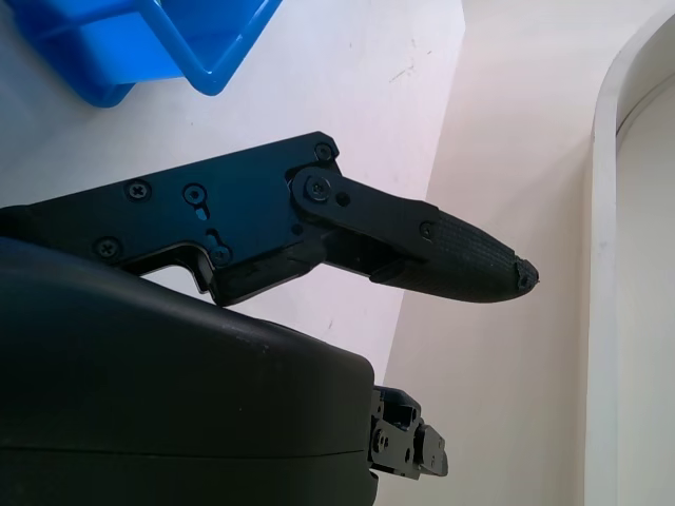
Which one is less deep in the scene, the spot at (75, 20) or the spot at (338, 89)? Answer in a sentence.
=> The closer one is the spot at (75, 20).
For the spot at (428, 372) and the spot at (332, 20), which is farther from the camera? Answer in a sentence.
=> The spot at (428, 372) is farther.
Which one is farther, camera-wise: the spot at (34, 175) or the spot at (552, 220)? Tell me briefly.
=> Farther: the spot at (552, 220)
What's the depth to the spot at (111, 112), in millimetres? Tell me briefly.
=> Estimated at 206 mm.
